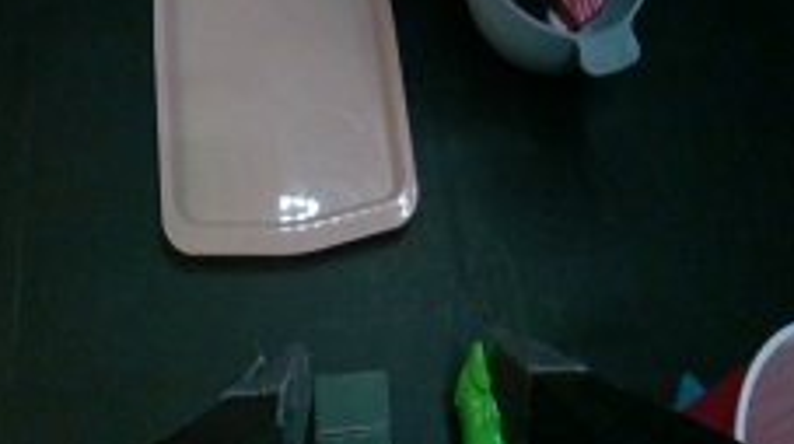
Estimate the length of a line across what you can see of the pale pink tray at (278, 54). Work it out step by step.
Real size ≈ 13.7 cm
Opposite edges: (156, 64), (397, 50)
Size in the image = sqrt((397 - 156)^2 + (64 - 50)^2) = 241 px
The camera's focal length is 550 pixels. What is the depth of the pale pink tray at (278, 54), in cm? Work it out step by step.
Depth = focal length * real size / size in the image = 550 * 13.7 / 241 = 31.3 cm
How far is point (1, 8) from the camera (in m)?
0.31
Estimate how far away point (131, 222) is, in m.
0.28
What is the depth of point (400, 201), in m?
0.30
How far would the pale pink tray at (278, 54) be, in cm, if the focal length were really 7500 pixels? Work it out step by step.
Depth = focal length * real size / size in the image = 7500 * 13.7 / 241 = 426.3 cm
